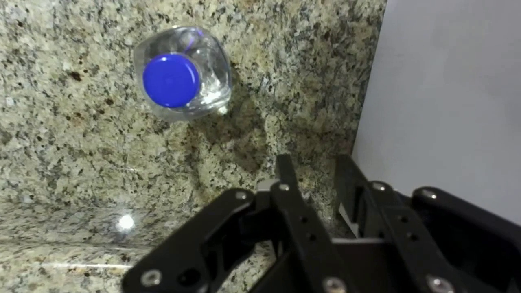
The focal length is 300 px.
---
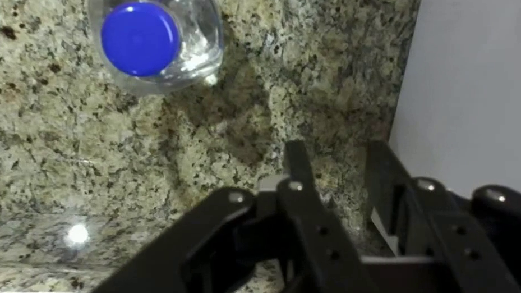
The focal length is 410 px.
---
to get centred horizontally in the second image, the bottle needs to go right.
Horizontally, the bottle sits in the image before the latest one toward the left.
